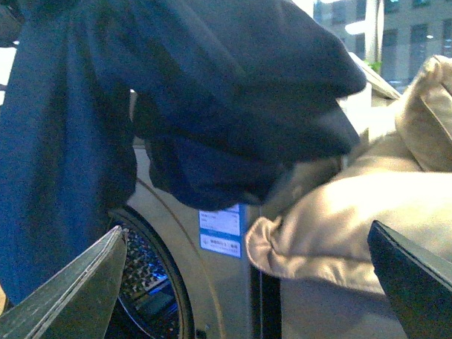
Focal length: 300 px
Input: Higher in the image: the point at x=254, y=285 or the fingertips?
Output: the fingertips
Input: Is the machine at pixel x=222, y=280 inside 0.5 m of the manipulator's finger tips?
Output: yes
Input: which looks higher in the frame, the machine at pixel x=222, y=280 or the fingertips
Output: the fingertips
